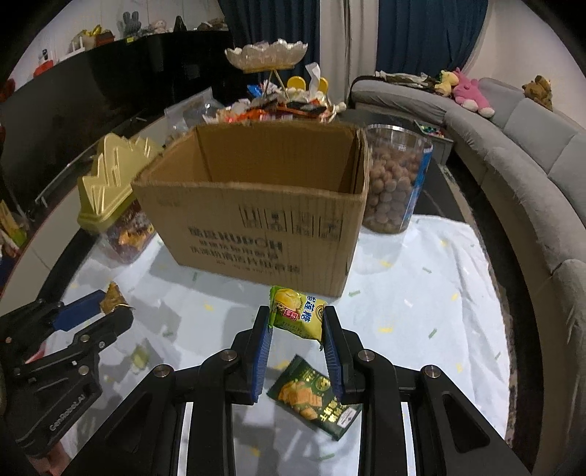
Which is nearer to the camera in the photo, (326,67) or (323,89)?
(323,89)

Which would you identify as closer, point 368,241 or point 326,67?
point 368,241

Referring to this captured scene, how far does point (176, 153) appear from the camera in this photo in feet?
0.807

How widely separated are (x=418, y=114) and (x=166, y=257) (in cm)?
182.1

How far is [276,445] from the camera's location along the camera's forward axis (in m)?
0.156

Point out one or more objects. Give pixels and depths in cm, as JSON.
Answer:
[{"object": "open cardboard box", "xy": [256, 220], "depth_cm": 18.0}, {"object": "yellow-green durian candy packet", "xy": [297, 311], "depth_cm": 10.5}, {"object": "dark green snack packet", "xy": [314, 397], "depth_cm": 18.0}]

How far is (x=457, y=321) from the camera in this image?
0.737 ft

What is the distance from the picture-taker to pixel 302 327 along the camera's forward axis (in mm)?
104

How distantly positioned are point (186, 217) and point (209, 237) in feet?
0.102

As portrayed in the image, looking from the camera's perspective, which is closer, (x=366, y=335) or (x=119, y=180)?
(x=366, y=335)

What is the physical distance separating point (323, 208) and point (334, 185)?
16.1 cm

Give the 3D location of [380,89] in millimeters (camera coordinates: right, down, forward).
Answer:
(634, -1232, 1295)

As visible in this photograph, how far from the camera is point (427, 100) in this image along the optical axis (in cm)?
121.2

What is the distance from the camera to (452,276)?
26.6 cm

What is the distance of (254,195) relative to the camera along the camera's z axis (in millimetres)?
159

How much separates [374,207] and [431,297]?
0.149 metres

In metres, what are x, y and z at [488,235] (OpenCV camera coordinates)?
(0.984, -0.084, 0.843)

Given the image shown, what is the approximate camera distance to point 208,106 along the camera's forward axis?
479 mm
